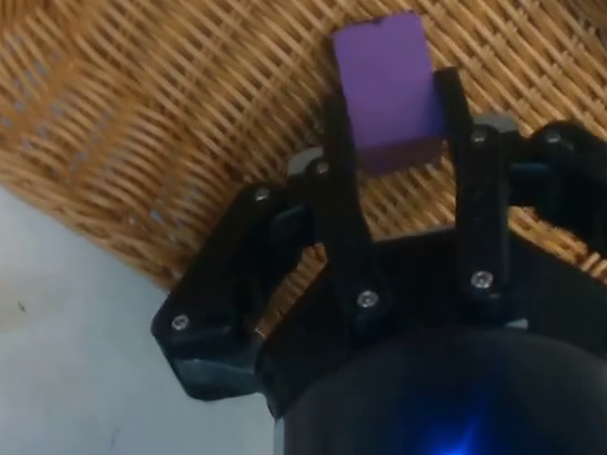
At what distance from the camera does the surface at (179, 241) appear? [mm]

About 257 mm from the camera.

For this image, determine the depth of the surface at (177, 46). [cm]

Close to 26.3 cm.

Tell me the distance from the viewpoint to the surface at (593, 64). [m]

The camera is 0.280 m from the surface at (593, 64).

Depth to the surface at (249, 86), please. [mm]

About 270 mm.

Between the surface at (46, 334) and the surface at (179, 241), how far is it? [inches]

Roughly 4.3 in.

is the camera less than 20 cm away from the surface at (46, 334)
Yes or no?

no

